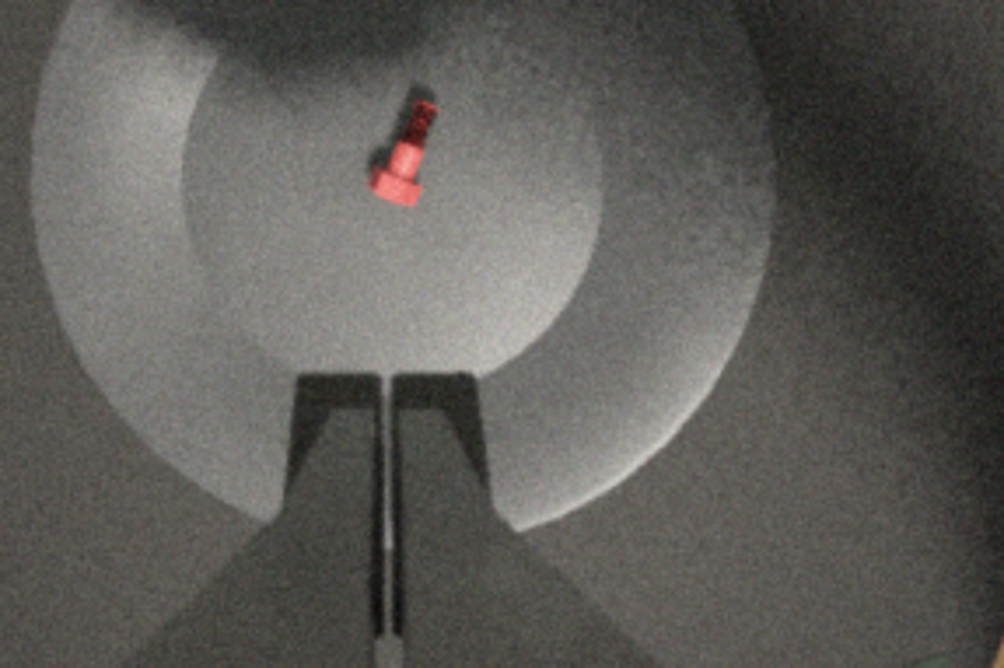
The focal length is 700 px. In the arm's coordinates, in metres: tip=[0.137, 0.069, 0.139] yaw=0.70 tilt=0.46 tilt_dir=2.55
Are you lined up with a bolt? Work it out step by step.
Bolt: pixel (407, 159)
Spot straight below the gripper: (443, 237)
Error right in the picture ≈ -0.009 m
Error up in the picture ≈ 0.023 m
Picture right, in the arm's axes = (cos(yaw), sin(yaw)) = (cos(0.70), sin(0.70)) = (0.765, 0.644)
Picture up, in the arm's axes = (-sin(yaw), cos(yaw)) = (-0.644, 0.765)
Move = error right * picture right + error up * picture up = -0.009 * (0.765, 0.644) + 0.023 * (-0.644, 0.765) = (-0.022, 0.012) m
Target = tip + move = (0.137, 0.069) + (-0.022, 0.012) = (0.115, 0.081) m
Length of the move = sqrt((-0.022)^2 + 0.012^2) = 0.025 m
Lined up (within 0.02 m)? 0.025 >= 0.02, so no
